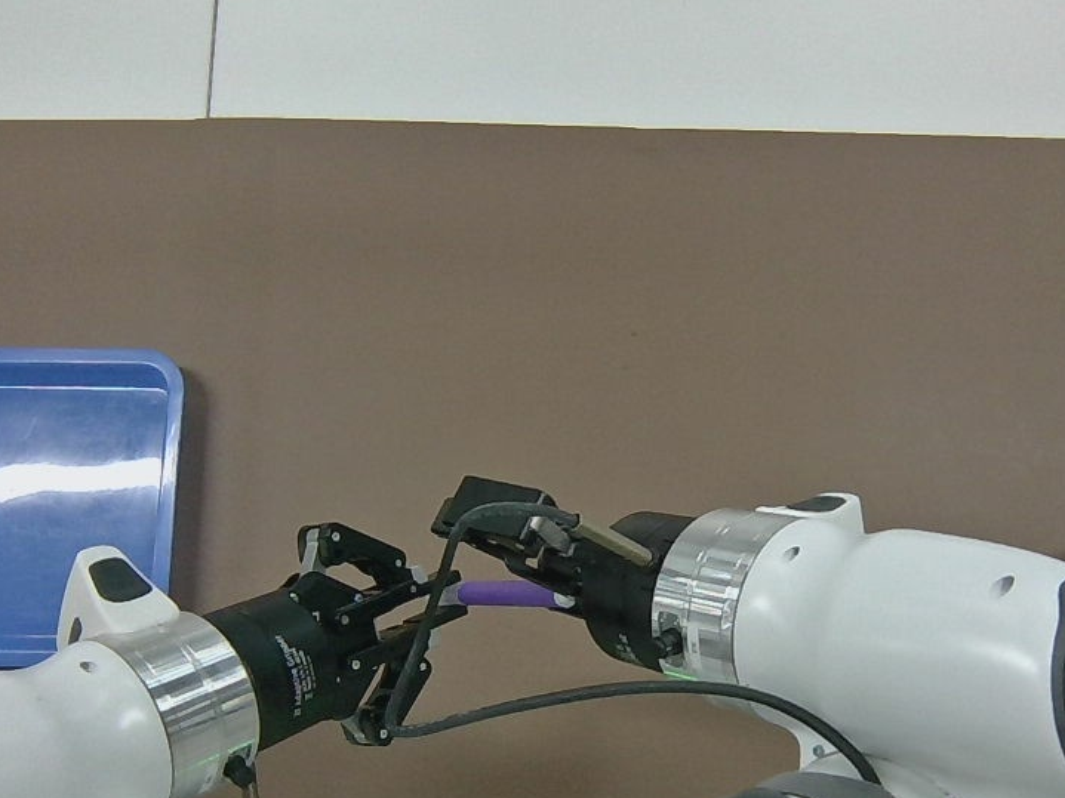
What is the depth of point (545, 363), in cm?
89.9
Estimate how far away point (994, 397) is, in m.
0.897
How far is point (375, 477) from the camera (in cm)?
88.8
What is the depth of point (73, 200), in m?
0.924
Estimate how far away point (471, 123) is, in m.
0.932
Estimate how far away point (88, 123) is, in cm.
93.0
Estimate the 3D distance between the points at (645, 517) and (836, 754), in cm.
14.6
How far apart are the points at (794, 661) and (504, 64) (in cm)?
75.3
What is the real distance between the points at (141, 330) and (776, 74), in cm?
62.0
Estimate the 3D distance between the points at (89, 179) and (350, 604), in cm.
61.2
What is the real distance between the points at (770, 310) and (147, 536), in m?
0.577
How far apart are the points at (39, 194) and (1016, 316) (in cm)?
89.5
